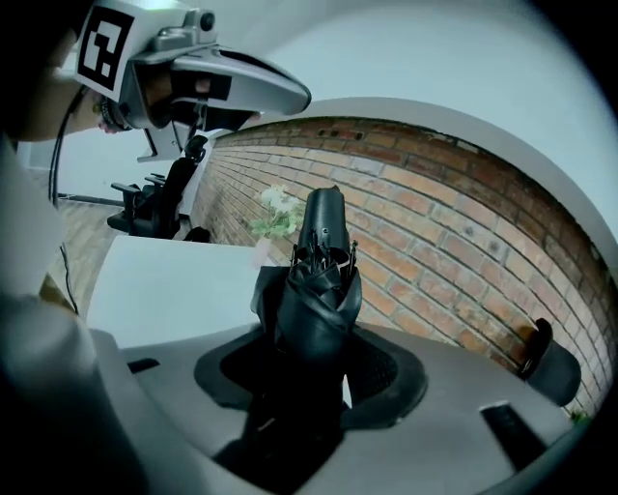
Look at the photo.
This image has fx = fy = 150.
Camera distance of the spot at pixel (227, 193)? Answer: Somewhere near 1091 mm.
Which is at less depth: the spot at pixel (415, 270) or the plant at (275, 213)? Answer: I'd say the spot at pixel (415, 270).
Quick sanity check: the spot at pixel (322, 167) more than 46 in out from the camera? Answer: No
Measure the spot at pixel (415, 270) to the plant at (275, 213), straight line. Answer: Approximately 482 mm.
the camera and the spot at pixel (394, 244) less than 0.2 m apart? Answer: No
